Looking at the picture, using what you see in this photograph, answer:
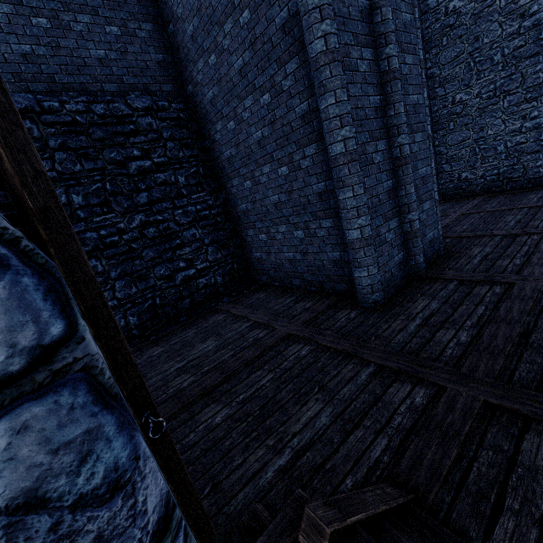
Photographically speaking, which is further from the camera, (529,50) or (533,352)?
(529,50)

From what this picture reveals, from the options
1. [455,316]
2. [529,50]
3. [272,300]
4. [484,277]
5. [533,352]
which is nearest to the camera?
[533,352]

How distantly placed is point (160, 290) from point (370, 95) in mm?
6407

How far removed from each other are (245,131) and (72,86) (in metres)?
4.19

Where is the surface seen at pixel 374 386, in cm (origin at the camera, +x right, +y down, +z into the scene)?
(127, 142, 335)

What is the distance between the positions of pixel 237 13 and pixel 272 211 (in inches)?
161

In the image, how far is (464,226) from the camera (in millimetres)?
8562

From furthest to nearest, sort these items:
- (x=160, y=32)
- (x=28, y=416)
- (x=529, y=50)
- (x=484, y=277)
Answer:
(x=529, y=50) > (x=160, y=32) > (x=484, y=277) > (x=28, y=416)

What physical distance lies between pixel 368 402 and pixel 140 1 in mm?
10653

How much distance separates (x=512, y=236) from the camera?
6.78 meters

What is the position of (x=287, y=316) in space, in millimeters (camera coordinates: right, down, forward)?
(344, 977, 5953)

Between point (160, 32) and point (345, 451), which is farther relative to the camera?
point (160, 32)

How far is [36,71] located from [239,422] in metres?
8.41

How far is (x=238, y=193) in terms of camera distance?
7.89 m

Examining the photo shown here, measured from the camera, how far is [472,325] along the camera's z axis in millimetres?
3971

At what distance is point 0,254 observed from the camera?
0.80 m

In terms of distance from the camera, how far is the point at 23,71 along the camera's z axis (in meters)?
5.92

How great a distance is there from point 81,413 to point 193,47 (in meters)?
8.84

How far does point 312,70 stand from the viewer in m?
4.46

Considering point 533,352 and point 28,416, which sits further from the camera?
point 533,352

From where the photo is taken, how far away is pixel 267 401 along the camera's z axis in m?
3.62

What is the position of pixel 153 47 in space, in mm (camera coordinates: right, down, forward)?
(-3251, -6140, 7457)

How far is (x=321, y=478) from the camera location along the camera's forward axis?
2.48m
